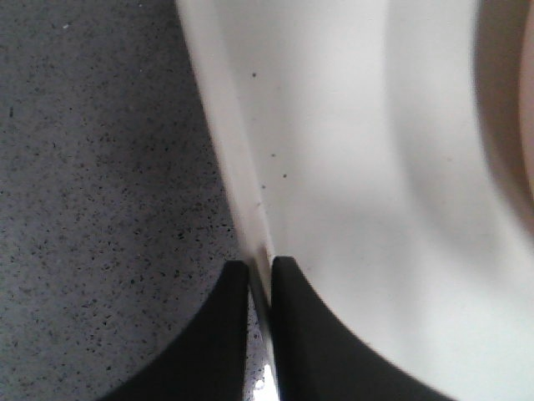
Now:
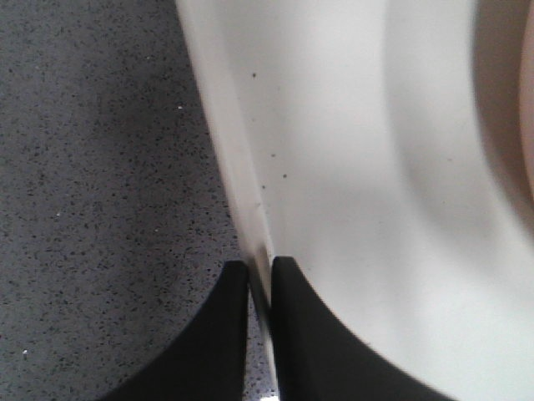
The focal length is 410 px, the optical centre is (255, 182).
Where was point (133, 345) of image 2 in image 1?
[116, 108]
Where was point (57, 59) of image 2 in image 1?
out of view
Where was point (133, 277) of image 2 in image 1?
[117, 47]
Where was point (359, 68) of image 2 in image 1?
out of view
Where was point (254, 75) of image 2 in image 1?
moved
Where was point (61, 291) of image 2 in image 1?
[48, 57]
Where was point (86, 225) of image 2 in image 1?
out of view
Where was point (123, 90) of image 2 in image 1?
out of view
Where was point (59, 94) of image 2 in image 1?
out of view
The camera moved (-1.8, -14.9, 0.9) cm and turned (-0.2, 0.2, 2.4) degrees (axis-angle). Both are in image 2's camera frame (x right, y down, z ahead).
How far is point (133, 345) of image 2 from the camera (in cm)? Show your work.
Same point in image 1: (116, 108)
Lens distortion: small
With the camera's turn undone = (116, 108) rotated by (0.2, -0.2, -2.4) degrees = (111, 112)
Parallax in y = 112 − 345 = -233 px
Pixels from centre = 112 − 182 = -70 px
Depth = (focal length × move down − pixels from centre × move ahead) / parallax = (410 × (-14.9) − (-70) × 0.9) / (-233) = (-6109 − (-63)) / (-233) = -6046 / (-233) = 25.9 cm
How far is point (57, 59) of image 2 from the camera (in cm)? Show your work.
Same point in image 1: out of view, so can't triangulate
Estimated depth ≈ 28.4 cm
